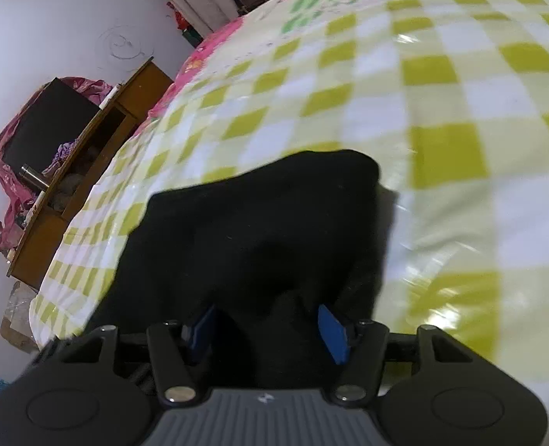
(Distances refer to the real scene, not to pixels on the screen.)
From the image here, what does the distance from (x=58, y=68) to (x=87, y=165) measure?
2.828 feet

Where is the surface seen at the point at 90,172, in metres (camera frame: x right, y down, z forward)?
(-0.850, -0.248, 1.130)

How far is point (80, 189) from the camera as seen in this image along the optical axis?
1.102m

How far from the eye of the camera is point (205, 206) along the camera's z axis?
0.614 ft

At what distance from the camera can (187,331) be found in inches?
3.67

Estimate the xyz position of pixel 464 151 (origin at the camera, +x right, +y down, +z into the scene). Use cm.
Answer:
(11.9, -4.7, 14.9)

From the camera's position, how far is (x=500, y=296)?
100 millimetres

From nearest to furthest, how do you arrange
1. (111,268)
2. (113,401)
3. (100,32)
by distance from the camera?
(113,401) < (111,268) < (100,32)

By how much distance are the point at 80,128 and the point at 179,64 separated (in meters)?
1.053

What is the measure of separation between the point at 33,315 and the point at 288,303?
2.712 ft

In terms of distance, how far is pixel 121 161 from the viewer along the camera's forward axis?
0.740 metres

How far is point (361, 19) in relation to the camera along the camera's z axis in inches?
13.49

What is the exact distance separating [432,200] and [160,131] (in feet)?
1.738

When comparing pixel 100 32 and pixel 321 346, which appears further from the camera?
pixel 100 32

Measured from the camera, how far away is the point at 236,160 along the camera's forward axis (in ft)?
0.944

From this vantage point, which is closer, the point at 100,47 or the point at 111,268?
the point at 111,268

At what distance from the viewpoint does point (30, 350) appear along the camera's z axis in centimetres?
114.0

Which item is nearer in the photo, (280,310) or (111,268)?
(280,310)

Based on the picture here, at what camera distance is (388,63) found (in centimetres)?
24.5

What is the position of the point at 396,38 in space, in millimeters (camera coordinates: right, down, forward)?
(141, -215, 262)

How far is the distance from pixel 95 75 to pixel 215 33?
1.031 m

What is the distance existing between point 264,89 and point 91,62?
188.1 cm

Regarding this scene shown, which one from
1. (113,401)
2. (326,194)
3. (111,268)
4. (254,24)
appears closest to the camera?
(113,401)
